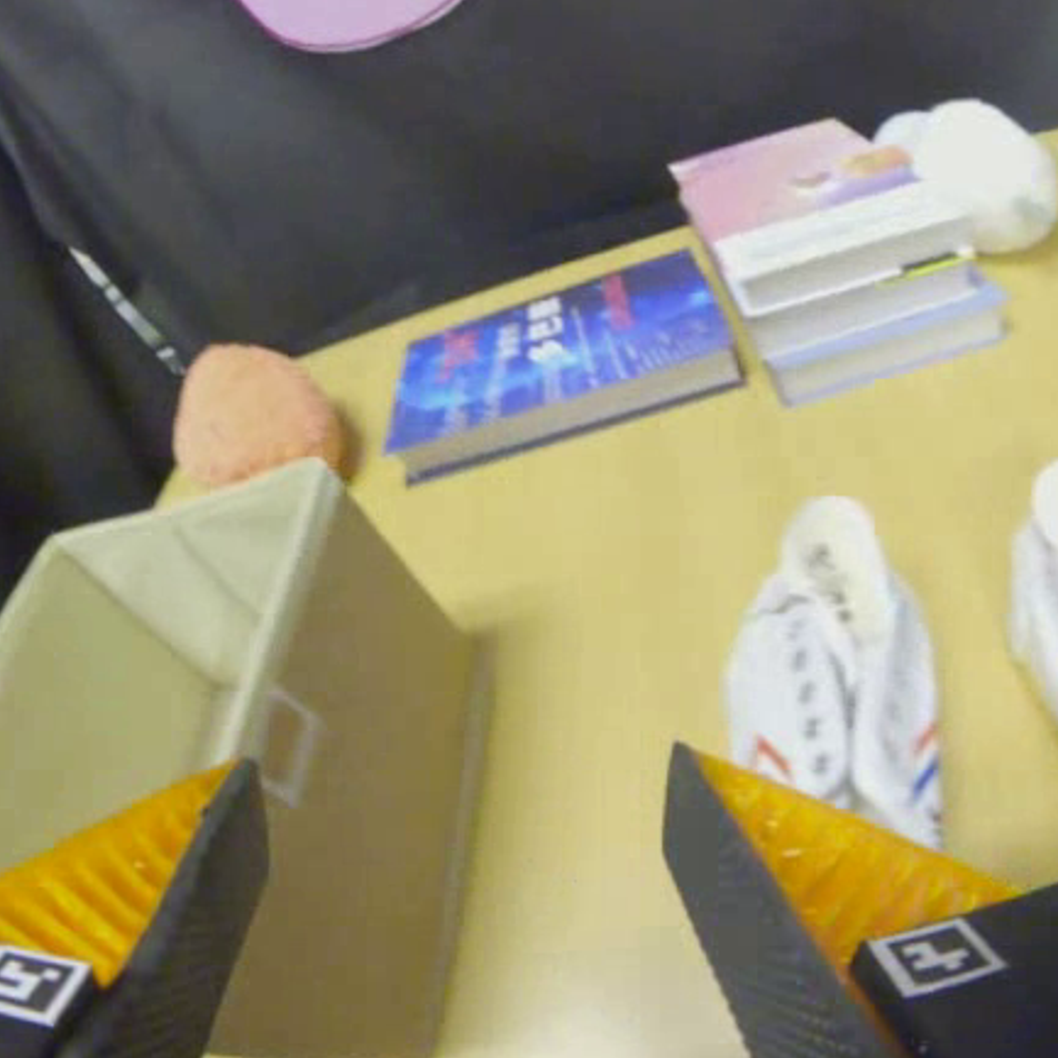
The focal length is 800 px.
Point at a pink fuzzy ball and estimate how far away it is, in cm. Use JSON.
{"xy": [257, 411], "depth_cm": 62.2}
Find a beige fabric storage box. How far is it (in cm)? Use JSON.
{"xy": [250, 734], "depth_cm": 23.5}
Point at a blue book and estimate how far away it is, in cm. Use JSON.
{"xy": [555, 357], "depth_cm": 57.9}
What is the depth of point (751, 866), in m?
0.093
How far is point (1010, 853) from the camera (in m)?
0.220
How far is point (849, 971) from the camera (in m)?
0.067
